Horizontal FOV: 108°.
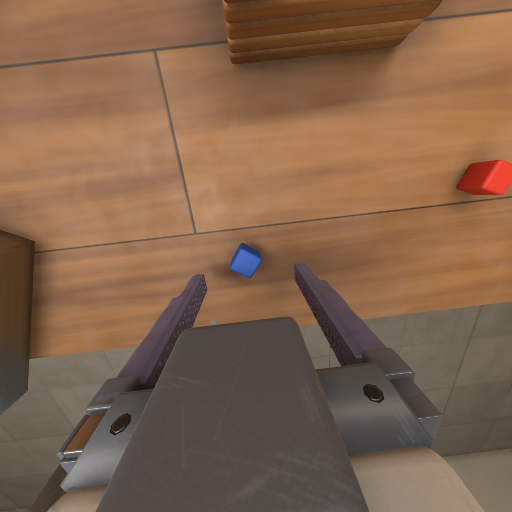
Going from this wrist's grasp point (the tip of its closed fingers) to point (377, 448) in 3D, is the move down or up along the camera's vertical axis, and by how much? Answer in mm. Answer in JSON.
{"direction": "down", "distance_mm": 22}

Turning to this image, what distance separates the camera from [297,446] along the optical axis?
0.024 meters

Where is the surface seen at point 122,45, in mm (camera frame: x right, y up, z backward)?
(-98, 155, -134)

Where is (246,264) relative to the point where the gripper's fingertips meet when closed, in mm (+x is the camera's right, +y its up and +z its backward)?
(-3, 11, -2)

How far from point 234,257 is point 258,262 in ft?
0.076

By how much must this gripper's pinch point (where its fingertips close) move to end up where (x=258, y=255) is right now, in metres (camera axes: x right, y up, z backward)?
(0.008, 0.019, -0.005)

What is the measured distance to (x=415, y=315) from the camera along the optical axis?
1206mm

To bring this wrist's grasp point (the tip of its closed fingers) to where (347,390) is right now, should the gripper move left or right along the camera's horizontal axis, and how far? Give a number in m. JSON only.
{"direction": "right", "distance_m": 0.030}

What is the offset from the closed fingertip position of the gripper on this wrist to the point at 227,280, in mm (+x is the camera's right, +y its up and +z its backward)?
(-26, -8, -33)

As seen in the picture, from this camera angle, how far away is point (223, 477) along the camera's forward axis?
0.022 m

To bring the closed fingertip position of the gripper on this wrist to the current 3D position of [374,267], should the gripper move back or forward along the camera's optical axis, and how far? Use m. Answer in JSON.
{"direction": "forward", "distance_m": 0.036}

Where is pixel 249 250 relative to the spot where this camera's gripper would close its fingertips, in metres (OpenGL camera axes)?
(-0.001, 0.024, -0.004)

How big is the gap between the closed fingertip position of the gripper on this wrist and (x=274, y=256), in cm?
4.1

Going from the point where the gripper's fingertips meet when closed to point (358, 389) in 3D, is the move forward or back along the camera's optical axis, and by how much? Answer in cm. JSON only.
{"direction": "back", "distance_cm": 11.8}

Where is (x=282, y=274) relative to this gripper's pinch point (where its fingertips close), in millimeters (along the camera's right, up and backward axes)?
(35, -1, -34)

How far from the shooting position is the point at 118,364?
1234mm

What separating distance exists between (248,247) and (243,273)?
2.6 cm

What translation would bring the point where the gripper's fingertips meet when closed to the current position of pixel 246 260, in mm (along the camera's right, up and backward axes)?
(-3, 15, -1)

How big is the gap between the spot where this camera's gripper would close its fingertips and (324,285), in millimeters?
68

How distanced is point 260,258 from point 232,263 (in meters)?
0.026
